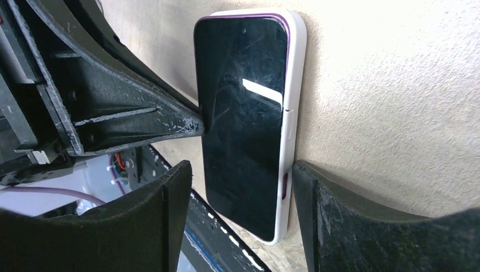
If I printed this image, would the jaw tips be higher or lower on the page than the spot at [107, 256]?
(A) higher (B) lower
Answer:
A
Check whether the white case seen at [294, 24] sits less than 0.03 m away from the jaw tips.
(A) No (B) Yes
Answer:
A
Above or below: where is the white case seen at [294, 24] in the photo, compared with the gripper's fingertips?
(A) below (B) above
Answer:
B
